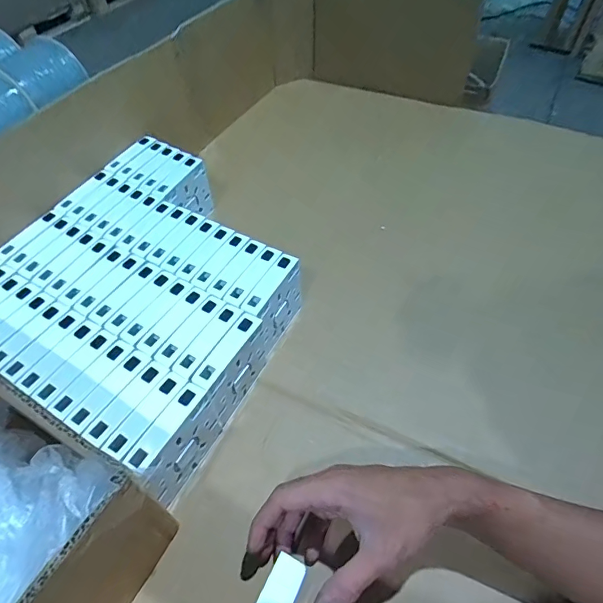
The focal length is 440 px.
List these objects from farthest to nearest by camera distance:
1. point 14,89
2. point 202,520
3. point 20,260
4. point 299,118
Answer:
point 14,89 → point 299,118 → point 20,260 → point 202,520

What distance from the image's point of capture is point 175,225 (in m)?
0.508

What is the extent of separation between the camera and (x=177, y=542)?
383 mm

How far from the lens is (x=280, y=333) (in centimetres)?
50.7

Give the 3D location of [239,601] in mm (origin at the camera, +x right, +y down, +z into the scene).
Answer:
(-49, 238, 350)

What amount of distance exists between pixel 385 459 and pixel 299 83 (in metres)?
0.758

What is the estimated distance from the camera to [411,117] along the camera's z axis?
843 mm

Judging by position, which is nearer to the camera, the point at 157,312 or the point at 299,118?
the point at 157,312

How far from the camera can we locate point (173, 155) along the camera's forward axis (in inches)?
23.00

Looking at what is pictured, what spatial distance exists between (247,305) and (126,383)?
5.10 inches

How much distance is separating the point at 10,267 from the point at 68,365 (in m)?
0.155

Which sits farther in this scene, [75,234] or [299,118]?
[299,118]

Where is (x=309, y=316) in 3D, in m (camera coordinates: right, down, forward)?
(0.009, 0.018, 0.530)

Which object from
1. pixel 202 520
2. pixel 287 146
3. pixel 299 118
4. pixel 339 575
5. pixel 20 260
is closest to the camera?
pixel 339 575

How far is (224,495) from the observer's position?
1.318 feet

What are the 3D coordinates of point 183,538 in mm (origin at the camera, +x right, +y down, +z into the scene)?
(-102, 206, 384)

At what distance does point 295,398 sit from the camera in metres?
0.461

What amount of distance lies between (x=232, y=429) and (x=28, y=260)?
0.924 ft

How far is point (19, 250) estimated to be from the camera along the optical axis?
1.576 feet

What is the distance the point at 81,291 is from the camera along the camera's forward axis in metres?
0.445

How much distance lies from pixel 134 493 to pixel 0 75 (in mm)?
2163

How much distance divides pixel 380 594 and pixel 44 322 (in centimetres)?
38.0

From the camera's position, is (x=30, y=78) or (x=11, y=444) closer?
(x=11, y=444)
